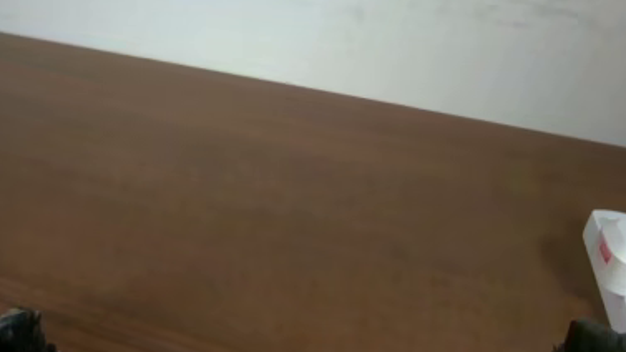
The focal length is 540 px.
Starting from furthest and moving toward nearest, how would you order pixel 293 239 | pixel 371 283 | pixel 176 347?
pixel 293 239 > pixel 371 283 > pixel 176 347

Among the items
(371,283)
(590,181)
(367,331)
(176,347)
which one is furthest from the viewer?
(590,181)

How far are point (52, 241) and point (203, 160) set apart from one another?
0.491 feet

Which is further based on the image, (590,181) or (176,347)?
(590,181)

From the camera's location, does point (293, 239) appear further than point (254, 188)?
No

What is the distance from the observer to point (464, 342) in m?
0.33

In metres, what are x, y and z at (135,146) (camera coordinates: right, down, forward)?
(-0.160, -0.026, 0.483)

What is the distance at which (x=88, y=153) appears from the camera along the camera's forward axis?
0.47 metres

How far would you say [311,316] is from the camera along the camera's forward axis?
13.27 inches

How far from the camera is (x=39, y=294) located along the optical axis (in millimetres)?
326

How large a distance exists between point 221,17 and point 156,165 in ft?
0.78

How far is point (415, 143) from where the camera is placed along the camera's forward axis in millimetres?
548

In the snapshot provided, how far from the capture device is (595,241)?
38.6 cm

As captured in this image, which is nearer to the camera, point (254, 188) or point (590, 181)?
point (254, 188)

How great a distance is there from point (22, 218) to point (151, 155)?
0.401 feet

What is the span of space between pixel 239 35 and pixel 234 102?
0.303 feet

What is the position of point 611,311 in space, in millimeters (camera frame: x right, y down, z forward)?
(191, 86, 351)

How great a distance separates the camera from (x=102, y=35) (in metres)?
0.67

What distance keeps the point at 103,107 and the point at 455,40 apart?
37.7 centimetres

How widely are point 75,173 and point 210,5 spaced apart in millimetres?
274

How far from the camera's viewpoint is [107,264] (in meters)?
0.35

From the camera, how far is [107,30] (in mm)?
659

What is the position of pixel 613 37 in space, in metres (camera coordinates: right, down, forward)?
(0.306, -0.141, 0.541)
